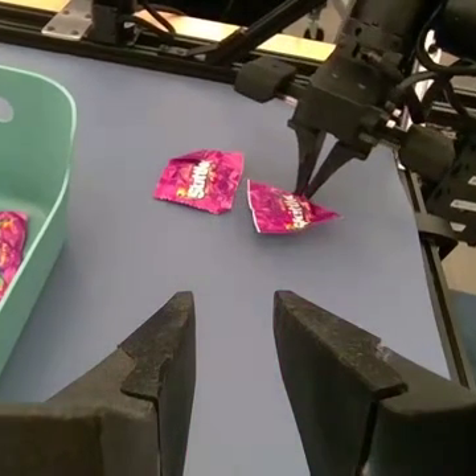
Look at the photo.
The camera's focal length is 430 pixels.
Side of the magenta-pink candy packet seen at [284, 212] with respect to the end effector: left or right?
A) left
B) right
B
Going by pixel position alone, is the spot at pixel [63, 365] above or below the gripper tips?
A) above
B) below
B
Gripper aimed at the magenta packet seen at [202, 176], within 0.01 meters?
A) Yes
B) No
B
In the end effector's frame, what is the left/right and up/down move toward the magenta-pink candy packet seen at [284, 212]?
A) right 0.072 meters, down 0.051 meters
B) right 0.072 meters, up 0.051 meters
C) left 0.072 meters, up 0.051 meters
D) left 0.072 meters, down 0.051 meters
A
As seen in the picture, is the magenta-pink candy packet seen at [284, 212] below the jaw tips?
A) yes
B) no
B
